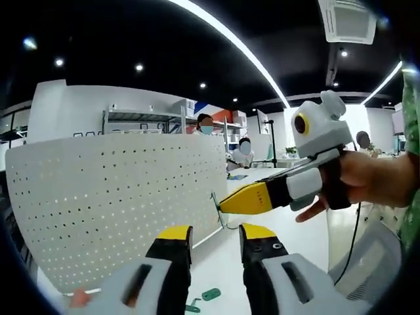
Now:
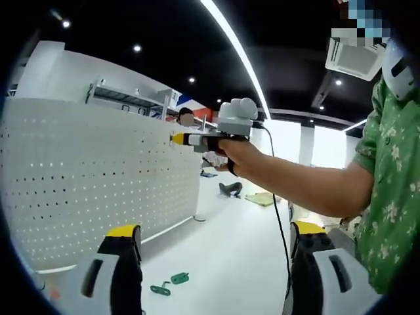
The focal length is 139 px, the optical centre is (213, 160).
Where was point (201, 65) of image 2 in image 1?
[207, 69]
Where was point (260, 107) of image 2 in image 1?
[277, 98]
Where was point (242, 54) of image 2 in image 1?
[243, 48]
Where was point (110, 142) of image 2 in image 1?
[120, 167]
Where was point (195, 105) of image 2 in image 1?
[213, 109]
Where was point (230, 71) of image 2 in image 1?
[237, 68]
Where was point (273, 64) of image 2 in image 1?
[277, 51]
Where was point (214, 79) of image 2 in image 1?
[225, 80]
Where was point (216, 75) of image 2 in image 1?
[225, 75]
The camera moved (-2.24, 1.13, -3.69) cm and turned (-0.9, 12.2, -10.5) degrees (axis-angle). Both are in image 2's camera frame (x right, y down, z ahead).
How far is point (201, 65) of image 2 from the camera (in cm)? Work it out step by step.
Same point in image 1: (207, 69)
Lens distortion: too large to triangulate
Estimated depth: about 269.3 cm
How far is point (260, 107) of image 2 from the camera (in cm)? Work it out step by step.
Same point in image 1: (277, 98)
Lens distortion: too large to triangulate
Estimated depth: about 488.0 cm
